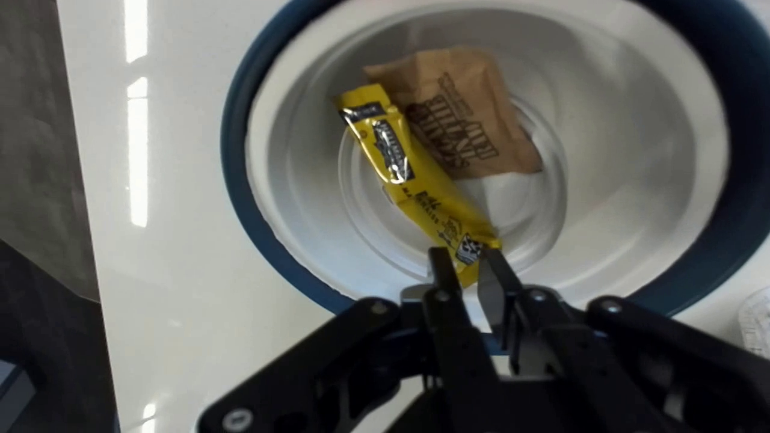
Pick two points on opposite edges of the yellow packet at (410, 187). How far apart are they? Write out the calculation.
Actual size ≈ 2.2 cm
Endpoints: (392, 202), (438, 165)
Size in pixels = √((438 - 392)² + (202 - 165)²) = 59 px
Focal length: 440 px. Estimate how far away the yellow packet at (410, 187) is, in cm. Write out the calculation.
Distance = focal length × actual size / size in pixels = 440 × 2.2 / 59 = 16.4 cm
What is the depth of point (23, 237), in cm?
172.8
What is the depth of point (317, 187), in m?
0.182
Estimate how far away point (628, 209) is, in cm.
16.3
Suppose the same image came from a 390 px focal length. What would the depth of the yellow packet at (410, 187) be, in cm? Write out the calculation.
Distance = focal length × actual size / size in pixels = 390 × 2.2 / 59 = 14.5 cm
